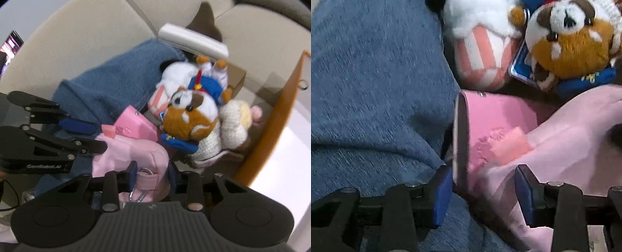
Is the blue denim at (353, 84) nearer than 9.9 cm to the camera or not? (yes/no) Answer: No.
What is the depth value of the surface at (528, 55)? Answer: About 22.9 cm.
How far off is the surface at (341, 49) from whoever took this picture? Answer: About 18.6 cm.
